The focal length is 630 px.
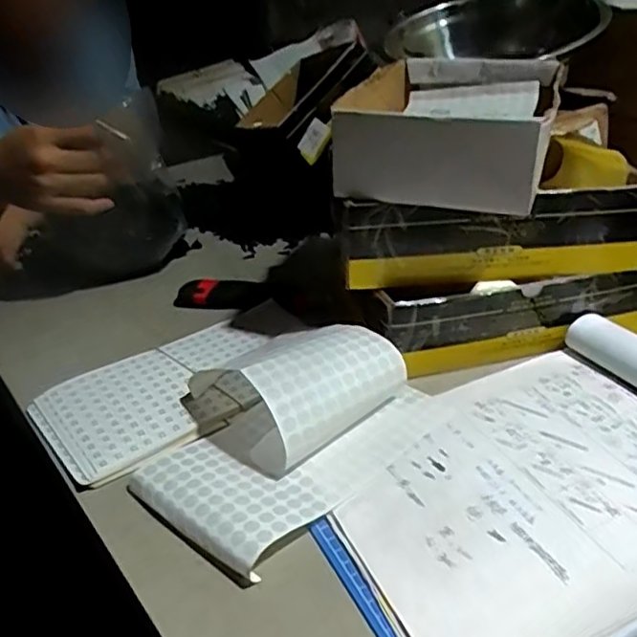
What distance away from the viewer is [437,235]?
1.641 feet

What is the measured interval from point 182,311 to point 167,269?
93 millimetres

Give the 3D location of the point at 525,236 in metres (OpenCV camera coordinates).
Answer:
(0.165, -0.065, 0.505)

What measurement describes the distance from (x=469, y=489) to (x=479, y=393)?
108 millimetres

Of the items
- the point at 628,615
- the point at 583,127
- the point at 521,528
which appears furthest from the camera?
the point at 583,127

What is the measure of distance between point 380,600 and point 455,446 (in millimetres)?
134

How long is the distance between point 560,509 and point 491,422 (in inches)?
3.53

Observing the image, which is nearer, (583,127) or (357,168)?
(357,168)

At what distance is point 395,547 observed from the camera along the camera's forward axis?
38.4 centimetres

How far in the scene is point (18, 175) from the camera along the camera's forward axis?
0.565 m

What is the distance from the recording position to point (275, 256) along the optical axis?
2.476ft

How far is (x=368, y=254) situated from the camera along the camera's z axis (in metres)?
0.510

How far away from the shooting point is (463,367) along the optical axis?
54.4cm

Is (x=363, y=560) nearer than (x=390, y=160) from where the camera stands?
Yes

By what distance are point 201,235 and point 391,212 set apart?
390mm

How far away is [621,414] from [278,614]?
0.289m

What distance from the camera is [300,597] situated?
36.2 centimetres

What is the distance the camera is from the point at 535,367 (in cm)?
52.8

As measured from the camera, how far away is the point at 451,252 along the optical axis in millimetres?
507

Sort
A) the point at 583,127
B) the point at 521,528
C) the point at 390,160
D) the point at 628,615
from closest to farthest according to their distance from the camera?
the point at 628,615 → the point at 521,528 → the point at 390,160 → the point at 583,127

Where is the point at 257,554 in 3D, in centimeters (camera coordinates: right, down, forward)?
(-3.5, 13.8, 36.9)

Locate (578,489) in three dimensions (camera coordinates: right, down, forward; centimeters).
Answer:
(17.1, 11.2, 41.6)

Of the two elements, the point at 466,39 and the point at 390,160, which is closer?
the point at 390,160
